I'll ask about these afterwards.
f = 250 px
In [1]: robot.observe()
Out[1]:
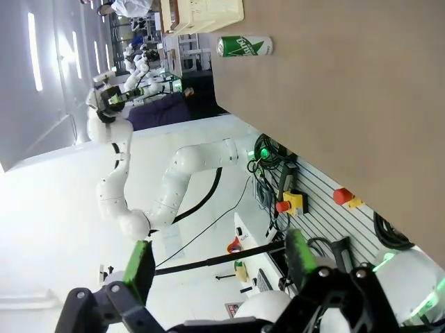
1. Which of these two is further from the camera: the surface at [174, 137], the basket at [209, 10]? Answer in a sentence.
Comparing the surface at [174, 137] with the basket at [209, 10], the object at greater depth is the surface at [174, 137].
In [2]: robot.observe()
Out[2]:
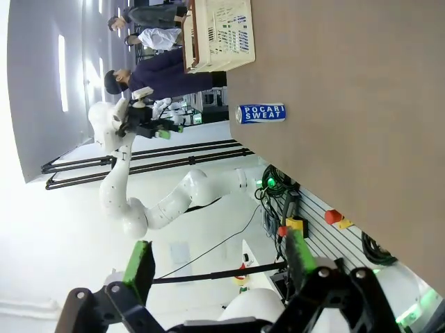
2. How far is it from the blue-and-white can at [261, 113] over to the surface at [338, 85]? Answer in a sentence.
distance from the blue-and-white can at [261, 113] to the surface at [338, 85] is roughly 25.0 centimeters
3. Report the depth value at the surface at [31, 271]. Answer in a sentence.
Looking through the camera, the surface at [31, 271] is about 194.8 centimeters away.
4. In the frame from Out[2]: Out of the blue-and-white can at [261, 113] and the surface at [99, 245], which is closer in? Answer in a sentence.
Of the blue-and-white can at [261, 113] and the surface at [99, 245], the one in front from the camera's view is the blue-and-white can at [261, 113].
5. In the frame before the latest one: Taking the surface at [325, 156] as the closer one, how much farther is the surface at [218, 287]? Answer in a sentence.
The distance from the camera to the surface at [218, 287] minus the distance to the surface at [325, 156] comes out to 214.5 centimeters.
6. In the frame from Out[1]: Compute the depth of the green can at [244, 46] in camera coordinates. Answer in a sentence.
Along the camera's viewing axis, the green can at [244, 46] is 53.1 centimeters out.
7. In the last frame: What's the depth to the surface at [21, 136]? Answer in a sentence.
In camera coordinates, the surface at [21, 136] has a depth of 183.8 centimeters.
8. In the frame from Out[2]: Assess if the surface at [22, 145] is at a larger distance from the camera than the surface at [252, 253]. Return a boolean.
true
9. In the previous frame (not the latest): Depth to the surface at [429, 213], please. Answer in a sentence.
Judging by eye, the surface at [429, 213] is 26.0 centimeters from the camera.
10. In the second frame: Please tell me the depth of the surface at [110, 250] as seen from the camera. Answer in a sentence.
Measured from the camera, the surface at [110, 250] is 208.0 centimeters away.
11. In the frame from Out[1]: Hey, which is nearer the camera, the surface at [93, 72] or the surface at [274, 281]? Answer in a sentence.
Of the surface at [93, 72] and the surface at [274, 281], the lower depth value goes to the surface at [274, 281].
